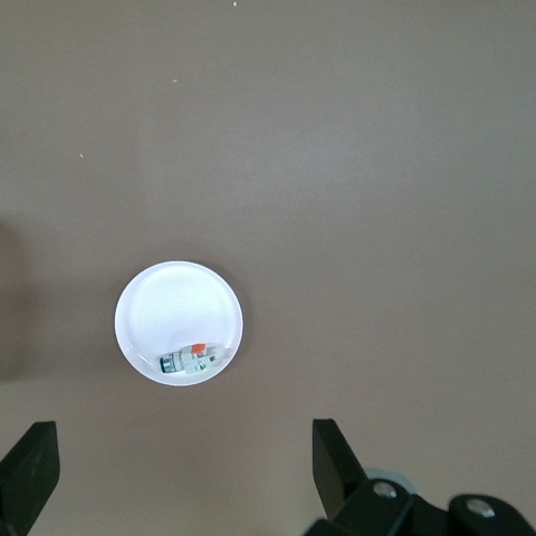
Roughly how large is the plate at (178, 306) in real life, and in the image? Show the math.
Real size: about 18.5 cm
Edge pixels: (115, 323), (242, 323)
Size in the image = 242 - 115 = 127 px
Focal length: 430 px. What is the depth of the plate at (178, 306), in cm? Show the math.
Distance = focal length * real size / size in the image = 430 * 18.5 / 127 = 62.6 cm
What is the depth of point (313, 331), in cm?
63.5
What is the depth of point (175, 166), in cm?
61.1
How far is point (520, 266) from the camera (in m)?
0.613
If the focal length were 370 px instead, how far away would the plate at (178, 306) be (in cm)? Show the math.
Distance = focal length * real size / size in the image = 370 * 18.5 / 127 = 53.9 cm
